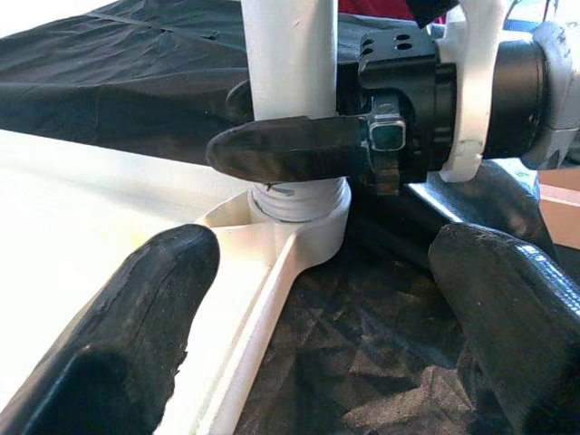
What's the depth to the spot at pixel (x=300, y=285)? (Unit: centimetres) About 20.1 centimetres.
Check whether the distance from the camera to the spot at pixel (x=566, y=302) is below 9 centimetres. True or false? True.
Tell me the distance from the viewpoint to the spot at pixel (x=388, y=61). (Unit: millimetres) About 140 millimetres.
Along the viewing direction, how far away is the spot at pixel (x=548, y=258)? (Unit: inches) About 2.8 inches.
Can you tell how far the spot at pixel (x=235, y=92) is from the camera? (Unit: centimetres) About 19.8 centimetres.
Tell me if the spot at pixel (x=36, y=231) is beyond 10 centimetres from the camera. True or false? True.
